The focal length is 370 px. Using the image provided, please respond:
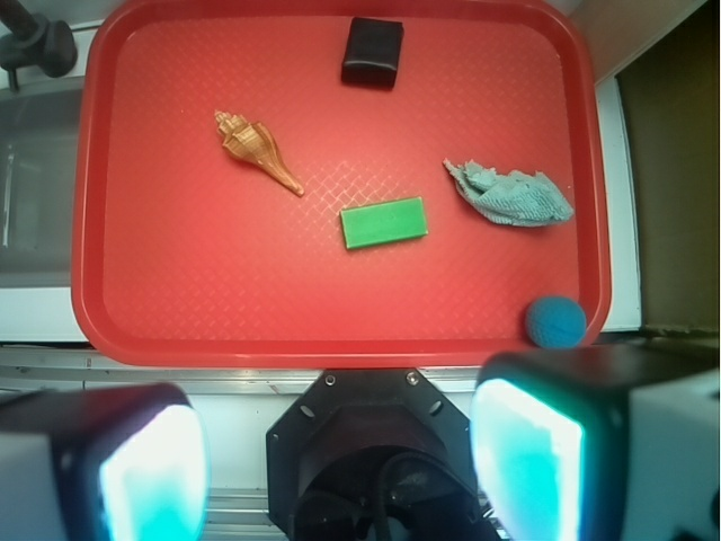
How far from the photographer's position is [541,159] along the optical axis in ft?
0.984

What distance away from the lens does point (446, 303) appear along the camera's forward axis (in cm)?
28.8

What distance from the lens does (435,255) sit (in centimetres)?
29.1

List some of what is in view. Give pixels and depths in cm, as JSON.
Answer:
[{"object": "blue cloth", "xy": [512, 194], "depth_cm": 26.7}, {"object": "black box", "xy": [372, 51], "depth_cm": 28.3}, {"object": "tan spiral seashell", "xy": [256, 150], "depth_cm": 27.4}, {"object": "green block", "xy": [385, 222], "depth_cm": 27.8}, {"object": "bright blue knitted ball", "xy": [555, 320], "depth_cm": 25.4}]

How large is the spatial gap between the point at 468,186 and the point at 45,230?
341mm

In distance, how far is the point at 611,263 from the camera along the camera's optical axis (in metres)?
0.303

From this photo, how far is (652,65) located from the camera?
0.909 feet

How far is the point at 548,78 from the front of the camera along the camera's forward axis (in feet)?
1.001

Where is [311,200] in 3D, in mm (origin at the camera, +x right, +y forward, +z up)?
(-24, 291, 59)

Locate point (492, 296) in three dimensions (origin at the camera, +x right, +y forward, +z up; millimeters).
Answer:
(118, 290, -17)

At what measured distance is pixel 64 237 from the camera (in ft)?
0.950

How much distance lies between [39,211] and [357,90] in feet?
0.922

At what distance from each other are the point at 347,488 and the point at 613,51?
36.8cm

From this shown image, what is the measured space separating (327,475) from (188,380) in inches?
5.55

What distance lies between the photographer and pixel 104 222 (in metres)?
0.287
